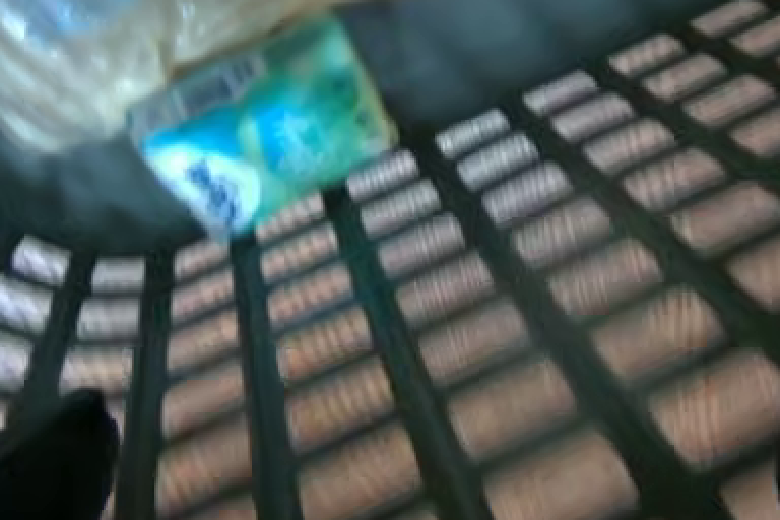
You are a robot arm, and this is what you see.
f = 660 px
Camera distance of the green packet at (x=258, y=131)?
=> It's roughly 21.1 cm from the lens.
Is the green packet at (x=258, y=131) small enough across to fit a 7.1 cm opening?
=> yes
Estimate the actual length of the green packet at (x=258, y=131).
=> close to 7.4 cm
